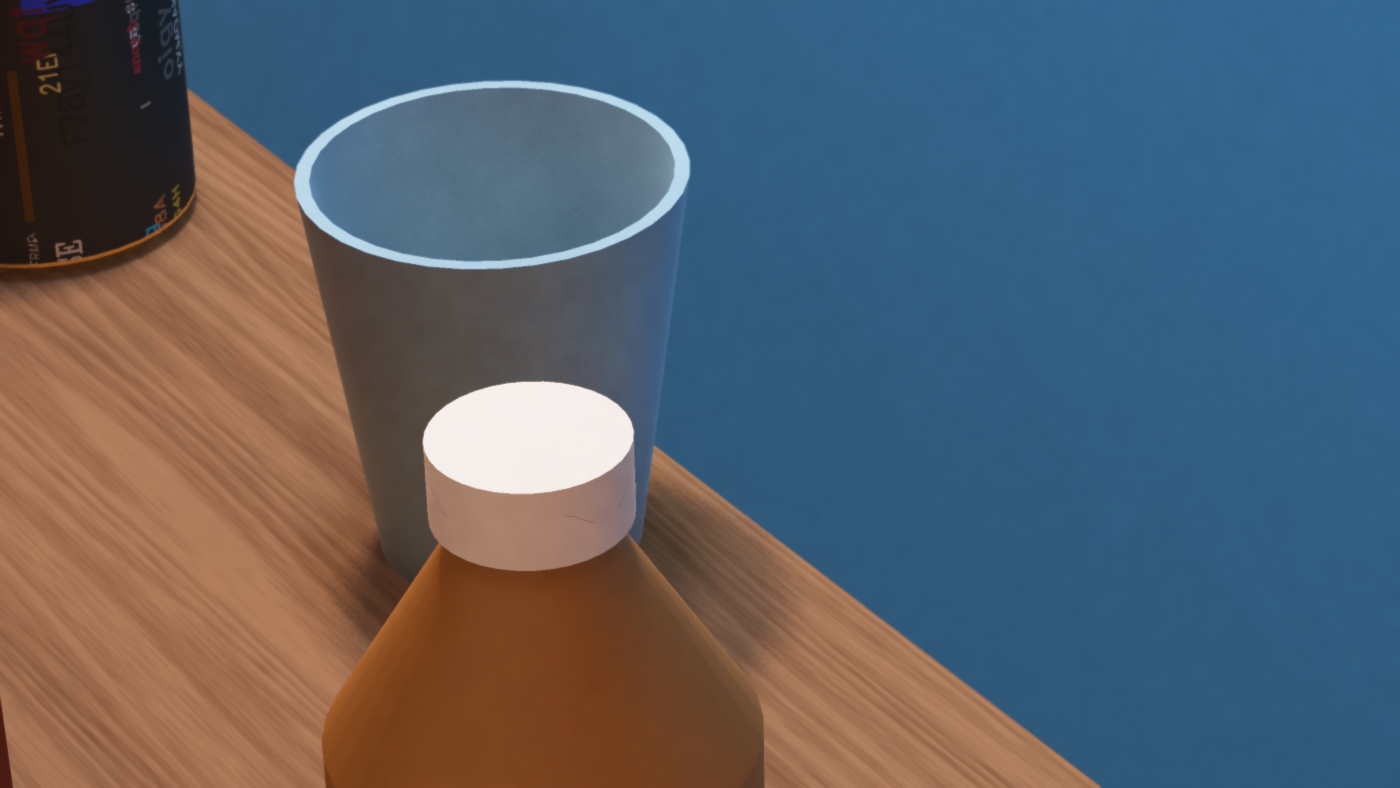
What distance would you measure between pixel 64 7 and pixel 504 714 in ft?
1.290

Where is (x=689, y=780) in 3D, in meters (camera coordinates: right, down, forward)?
(-0.002, 0.056, 0.569)

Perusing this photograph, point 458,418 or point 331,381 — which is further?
point 331,381

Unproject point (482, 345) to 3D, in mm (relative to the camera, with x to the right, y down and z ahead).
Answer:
(-43, -10, 781)

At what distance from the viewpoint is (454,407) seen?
56.9cm

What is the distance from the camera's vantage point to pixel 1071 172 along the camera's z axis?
115.4 cm

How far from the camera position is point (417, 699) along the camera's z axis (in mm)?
567

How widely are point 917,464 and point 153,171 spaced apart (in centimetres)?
39.4

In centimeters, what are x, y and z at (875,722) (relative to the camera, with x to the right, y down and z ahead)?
(3.5, 6.6, 78.7)

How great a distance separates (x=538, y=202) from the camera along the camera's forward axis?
0.844m

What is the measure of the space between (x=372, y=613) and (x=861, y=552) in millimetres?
517

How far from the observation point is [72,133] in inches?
36.51

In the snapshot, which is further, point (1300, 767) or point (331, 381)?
point (1300, 767)

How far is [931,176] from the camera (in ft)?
3.993

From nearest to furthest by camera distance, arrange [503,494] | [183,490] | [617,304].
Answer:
[503,494] < [617,304] < [183,490]

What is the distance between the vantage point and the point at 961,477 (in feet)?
4.126

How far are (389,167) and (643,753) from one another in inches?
11.44

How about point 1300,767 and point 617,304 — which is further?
point 1300,767

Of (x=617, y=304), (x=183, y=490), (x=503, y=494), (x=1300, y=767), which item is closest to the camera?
(x=503, y=494)

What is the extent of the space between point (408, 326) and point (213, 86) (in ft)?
2.914

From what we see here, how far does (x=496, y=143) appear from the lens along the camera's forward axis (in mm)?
839

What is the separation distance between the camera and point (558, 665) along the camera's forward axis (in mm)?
561

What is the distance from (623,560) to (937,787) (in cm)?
21.5
